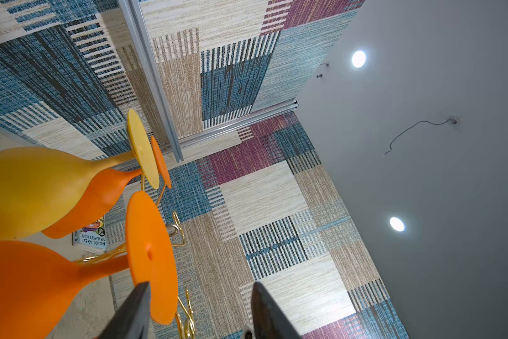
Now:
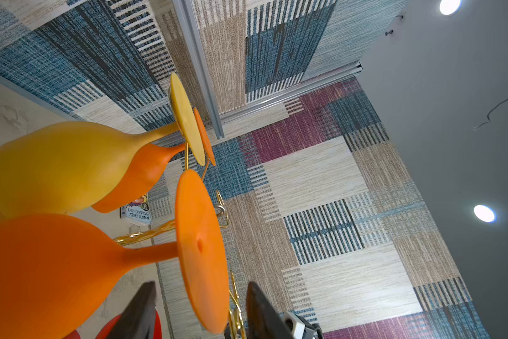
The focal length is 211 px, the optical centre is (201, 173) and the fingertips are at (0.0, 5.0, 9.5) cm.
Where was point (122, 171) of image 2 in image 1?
[77, 196]
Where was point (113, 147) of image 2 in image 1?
[69, 172]
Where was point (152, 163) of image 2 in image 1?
[109, 186]
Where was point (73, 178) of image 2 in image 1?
[24, 203]
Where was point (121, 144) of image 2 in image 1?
[77, 169]
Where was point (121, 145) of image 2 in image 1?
[77, 170]
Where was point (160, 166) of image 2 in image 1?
[118, 189]
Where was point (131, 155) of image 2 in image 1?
[88, 180]
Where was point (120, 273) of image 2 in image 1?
[75, 289]
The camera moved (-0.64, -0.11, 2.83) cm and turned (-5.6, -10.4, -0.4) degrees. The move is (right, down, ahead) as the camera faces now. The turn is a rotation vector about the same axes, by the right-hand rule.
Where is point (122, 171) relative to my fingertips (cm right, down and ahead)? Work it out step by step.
In image 1: (77, 196)
Lens distortion: small
Without the rotation = (77, 196) rotated by (5.6, 10.4, 0.4) degrees = (124, 174)
Shift in y = 174 - 171 = 3 px, too small to triangulate
Estimated depth ≈ 19.1 cm
Right of the camera = (x - centre x) · depth / focal length = (122 - 201) · 19.1 / 211 = -7.2 cm
Down from the camera = (y - centre y) · depth / focal length = (171 - 173) · 19.1 / 211 = -0.2 cm
Offset = (right, down, depth) - fingertips = (-7.2, -0.2, 19.1) - (0.0, 5.0, 9.5) = (-7.2, -5.2, 9.6) cm
Between the fingers? no
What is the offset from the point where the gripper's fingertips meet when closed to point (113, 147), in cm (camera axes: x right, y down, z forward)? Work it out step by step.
In image 1: (69, 172)
Lens distortion: small
Without the rotation = (69, 172) rotated by (5.6, 10.4, 0.4) degrees = (117, 152)
Shift in y = 152 - 147 = 5 px, too small to triangulate
Estimated depth ≈ 18.0 cm
Right of the camera = (x - centre x) · depth / focal length = (113 - 201) · 18.0 / 211 = -7.5 cm
Down from the camera = (y - centre y) · depth / focal length = (147 - 173) · 18.0 / 211 = -2.2 cm
Offset = (right, down, depth) - fingertips = (-7.5, -2.2, 18.0) - (0.0, 5.0, 9.5) = (-7.5, -7.2, 8.5) cm
Between the fingers? no
